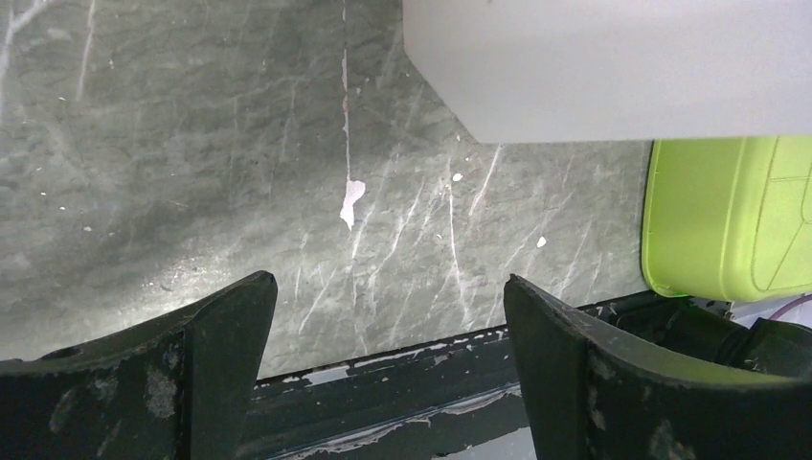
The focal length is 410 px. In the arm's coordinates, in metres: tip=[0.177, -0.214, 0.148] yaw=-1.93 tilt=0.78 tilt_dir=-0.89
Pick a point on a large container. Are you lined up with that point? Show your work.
Large container: at (729, 194)
Spot straight below the gripper: (302, 214)
Offset right in the image ≈ 0.342 m
Offset up in the image ≈ 0.005 m
Image right, in the arm's axes = (cos(yaw), sin(yaw)) = (cos(-1.93), sin(-1.93)) = (-0.352, -0.936)
Image up, in the arm's axes = (-sin(yaw), cos(yaw)) = (0.936, -0.352)
Move = offset right * image right + offset up * image up = 0.342 * (-0.352, -0.936) + 0.005 * (0.936, -0.352) = (-0.116, -0.322) m
Target = tip + move = (0.177, -0.214) + (-0.116, -0.322) = (0.061, -0.536) m
Distance to move = sqrt((-0.116)^2 + (-0.322)^2) = 0.342 m
Lined up (within 0.02 m)? 0.342 >= 0.02, so no
